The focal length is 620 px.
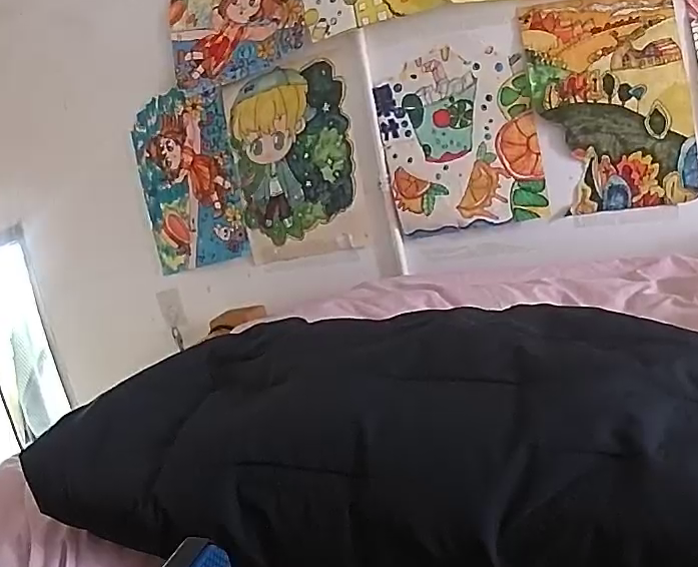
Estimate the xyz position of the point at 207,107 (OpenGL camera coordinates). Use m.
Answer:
(-0.286, 0.344, -1.162)

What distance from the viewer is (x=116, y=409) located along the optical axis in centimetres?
37.3

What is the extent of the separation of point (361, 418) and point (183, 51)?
3.528 feet

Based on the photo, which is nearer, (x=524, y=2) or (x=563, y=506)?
(x=563, y=506)

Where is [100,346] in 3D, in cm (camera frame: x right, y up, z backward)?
(-61.8, -13.4, -143.5)

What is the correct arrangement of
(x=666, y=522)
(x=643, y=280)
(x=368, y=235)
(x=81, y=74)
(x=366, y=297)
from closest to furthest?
(x=666, y=522) < (x=643, y=280) < (x=366, y=297) < (x=368, y=235) < (x=81, y=74)

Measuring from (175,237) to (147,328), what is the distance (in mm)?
229

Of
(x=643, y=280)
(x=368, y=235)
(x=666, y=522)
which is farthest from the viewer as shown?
(x=368, y=235)

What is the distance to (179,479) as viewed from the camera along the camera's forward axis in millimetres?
291

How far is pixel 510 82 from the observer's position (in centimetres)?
94.6

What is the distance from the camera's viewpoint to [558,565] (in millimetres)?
214

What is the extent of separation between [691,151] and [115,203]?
1.145m

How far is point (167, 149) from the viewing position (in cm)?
122.2

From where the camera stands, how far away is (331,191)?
1.106 metres

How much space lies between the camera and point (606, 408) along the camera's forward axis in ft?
0.804

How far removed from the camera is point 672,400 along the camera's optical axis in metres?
0.243

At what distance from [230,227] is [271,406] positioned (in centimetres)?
93.6

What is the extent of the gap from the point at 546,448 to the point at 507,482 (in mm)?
22

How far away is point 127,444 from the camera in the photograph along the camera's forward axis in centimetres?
33.1

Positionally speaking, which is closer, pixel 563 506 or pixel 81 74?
pixel 563 506

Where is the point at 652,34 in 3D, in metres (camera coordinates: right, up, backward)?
(0.452, 0.411, -0.838)

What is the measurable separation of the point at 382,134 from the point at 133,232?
604 mm

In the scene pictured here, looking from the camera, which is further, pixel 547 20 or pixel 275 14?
pixel 275 14
